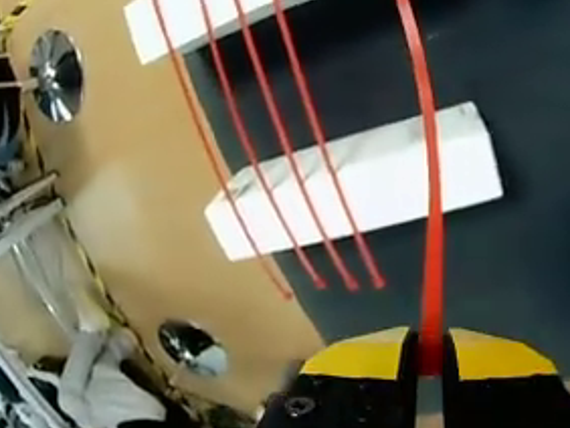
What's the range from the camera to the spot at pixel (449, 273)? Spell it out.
fifty-one centimetres
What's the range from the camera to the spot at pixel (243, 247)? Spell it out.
forty-four centimetres
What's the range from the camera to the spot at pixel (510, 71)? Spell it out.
thirty-seven centimetres
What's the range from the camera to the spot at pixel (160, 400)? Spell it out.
one hundred fifty-seven centimetres
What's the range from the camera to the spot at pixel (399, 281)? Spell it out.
fifty-three centimetres
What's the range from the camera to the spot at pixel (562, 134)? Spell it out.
thirty-eight centimetres
